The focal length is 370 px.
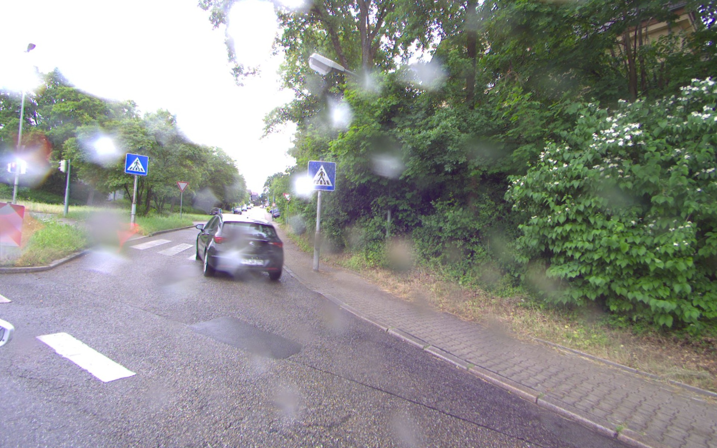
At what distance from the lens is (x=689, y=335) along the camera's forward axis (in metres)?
5.20

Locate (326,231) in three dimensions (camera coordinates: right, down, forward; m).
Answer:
(-1.24, -0.10, 13.73)

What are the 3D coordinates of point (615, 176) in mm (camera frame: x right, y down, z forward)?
(3678, -794, 5315)

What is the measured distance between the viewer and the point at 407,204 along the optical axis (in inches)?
419

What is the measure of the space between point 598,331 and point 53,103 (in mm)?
52324

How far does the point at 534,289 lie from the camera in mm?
7209

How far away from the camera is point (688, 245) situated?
4.58 meters

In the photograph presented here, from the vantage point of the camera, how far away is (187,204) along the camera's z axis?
2457 inches

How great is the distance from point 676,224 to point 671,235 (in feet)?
0.50

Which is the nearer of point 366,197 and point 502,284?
point 502,284

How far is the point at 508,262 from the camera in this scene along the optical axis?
772 centimetres

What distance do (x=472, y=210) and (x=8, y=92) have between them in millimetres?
49810

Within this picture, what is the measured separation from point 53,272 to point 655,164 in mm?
10023

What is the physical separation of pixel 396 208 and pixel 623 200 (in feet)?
22.2

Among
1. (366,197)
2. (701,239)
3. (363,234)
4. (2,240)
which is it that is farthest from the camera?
(366,197)

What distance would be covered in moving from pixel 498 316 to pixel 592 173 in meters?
2.82

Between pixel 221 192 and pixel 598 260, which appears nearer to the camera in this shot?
pixel 598 260

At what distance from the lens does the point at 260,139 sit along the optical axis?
30338 millimetres

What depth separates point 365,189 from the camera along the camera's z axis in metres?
12.6

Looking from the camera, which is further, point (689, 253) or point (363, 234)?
point (363, 234)

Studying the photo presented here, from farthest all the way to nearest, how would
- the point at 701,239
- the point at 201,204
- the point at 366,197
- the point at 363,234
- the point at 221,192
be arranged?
the point at 201,204, the point at 221,192, the point at 366,197, the point at 363,234, the point at 701,239

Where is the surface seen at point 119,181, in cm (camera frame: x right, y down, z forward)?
(-1154, -244, 1766)

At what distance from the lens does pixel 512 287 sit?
763 cm
